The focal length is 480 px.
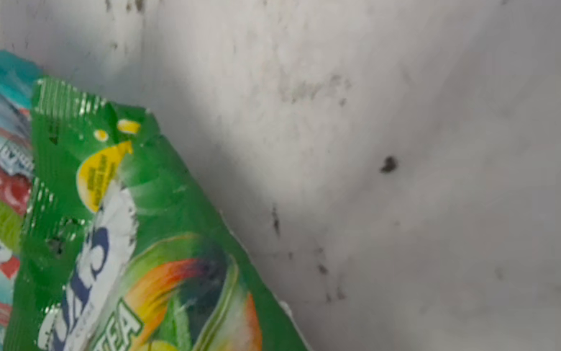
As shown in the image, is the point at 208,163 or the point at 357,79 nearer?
the point at 357,79

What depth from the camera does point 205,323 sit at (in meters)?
0.11

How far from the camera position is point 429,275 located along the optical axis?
10.0 cm

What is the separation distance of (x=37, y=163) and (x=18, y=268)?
0.04 m

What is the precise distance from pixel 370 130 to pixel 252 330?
49 mm

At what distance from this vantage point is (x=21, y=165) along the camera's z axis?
164mm

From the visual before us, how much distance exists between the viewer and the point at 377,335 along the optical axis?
0.362 ft

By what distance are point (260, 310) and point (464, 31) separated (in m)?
0.07

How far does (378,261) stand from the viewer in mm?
109

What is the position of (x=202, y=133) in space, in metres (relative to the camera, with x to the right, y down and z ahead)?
(-0.023, -0.012, 0.150)

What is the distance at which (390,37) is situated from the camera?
0.339 ft

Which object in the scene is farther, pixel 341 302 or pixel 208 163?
pixel 208 163

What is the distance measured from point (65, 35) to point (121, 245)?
11.7cm

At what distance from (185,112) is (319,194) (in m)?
0.06

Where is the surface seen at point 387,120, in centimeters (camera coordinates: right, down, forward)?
(2.4, -1.1, 10.5)

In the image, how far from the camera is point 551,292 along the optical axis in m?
0.08

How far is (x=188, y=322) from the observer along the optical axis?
0.11m

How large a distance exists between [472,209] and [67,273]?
0.13m

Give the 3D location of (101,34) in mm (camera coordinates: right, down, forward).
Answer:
(-65, -49, 187)

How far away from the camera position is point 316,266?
0.401 ft
